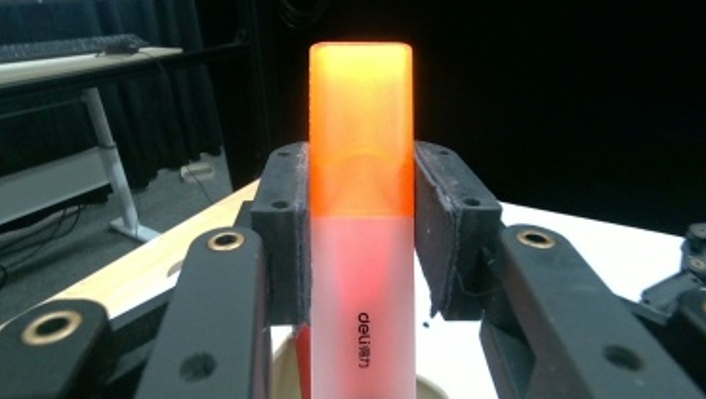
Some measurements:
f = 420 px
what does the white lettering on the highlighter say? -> The lettering is black; it says deli.
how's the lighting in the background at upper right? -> It's very dark there, almost completely black.
Say whether pixel (x=216, y=8) is located less than 82 cm from the camera that shot this. -> no
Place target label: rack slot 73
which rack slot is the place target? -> Slot 73
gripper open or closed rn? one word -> Closed
